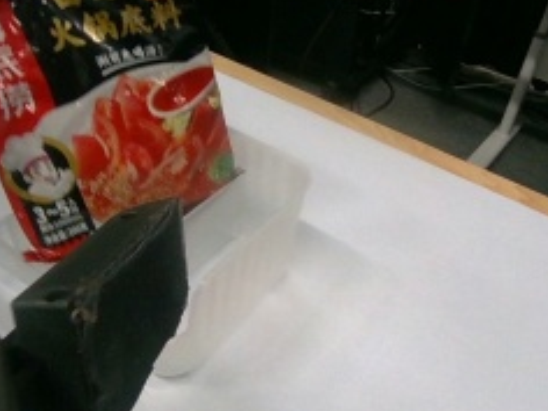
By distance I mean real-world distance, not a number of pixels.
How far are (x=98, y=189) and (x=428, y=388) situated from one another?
0.789ft

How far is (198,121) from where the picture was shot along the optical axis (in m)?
0.33

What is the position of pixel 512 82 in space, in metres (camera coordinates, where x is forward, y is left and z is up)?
(1.987, -0.987, 0.512)

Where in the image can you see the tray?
[249,231]

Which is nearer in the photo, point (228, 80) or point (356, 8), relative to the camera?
point (228, 80)

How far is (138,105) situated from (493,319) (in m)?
0.29

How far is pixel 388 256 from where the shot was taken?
40.5 cm

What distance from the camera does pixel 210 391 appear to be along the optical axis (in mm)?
313

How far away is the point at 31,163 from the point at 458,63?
1628mm

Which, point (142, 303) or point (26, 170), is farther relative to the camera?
point (26, 170)

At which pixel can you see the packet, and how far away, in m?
(107,101), 0.300 m

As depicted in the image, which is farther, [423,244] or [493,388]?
[423,244]

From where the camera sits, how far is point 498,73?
2.01m

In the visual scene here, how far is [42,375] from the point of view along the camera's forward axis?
0.07m

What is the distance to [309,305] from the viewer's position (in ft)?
1.20

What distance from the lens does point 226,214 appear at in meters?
0.39

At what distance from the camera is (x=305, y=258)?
39.9cm

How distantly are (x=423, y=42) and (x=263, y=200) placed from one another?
2.04 metres

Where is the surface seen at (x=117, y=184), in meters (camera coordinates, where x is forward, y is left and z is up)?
(0.318, 0.094, 0.013)
